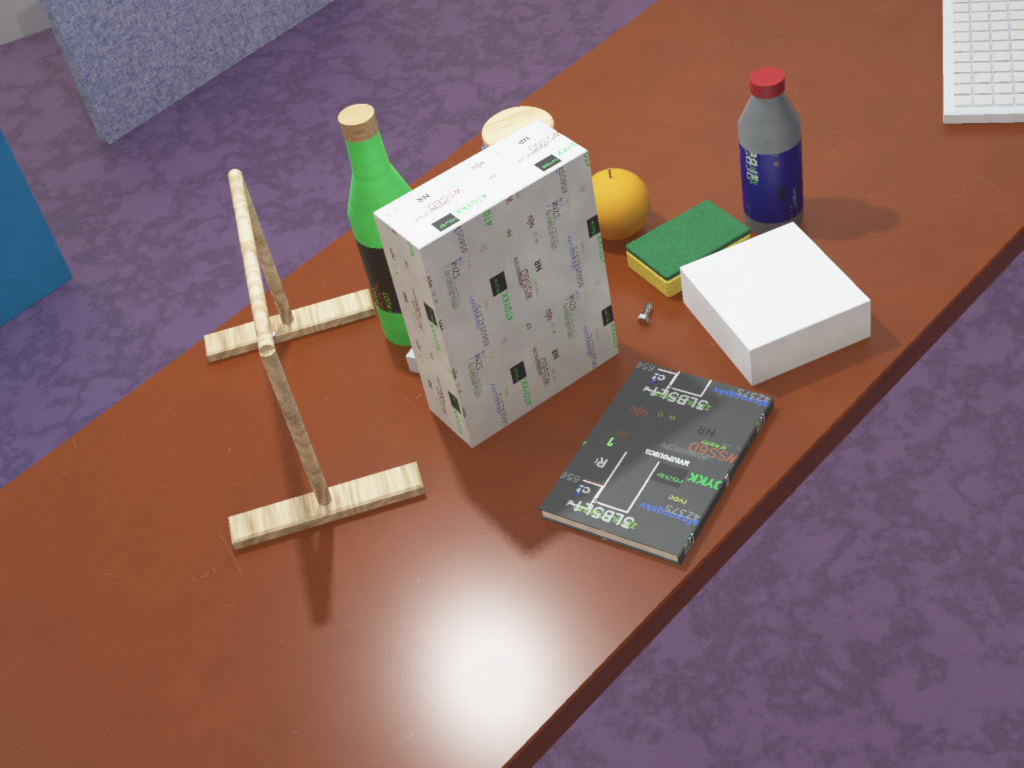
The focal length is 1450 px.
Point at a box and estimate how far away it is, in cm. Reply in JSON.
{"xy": [502, 279], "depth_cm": 112.7}
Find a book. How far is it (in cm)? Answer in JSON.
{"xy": [658, 461], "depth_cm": 114.8}
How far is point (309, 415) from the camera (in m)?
1.269
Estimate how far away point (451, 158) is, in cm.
151.4
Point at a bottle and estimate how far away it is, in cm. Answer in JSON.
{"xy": [770, 155], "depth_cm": 127.6}
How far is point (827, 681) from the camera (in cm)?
193.4
